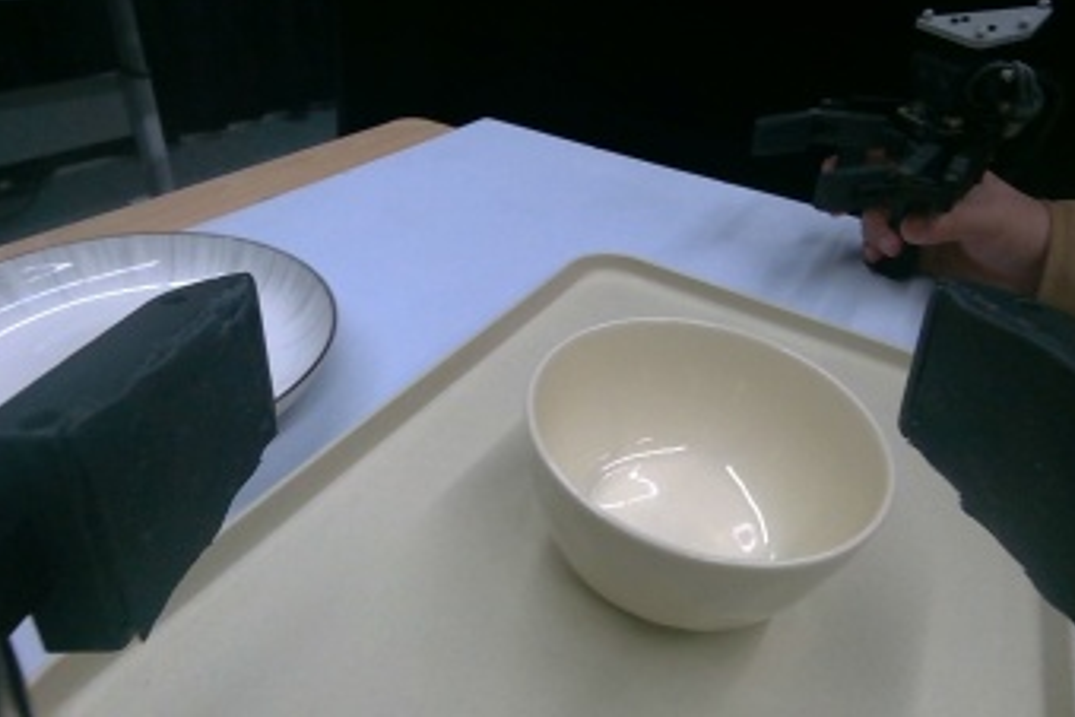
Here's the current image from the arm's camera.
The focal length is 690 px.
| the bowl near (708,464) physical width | 113 mm |
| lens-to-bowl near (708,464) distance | 288 mm |
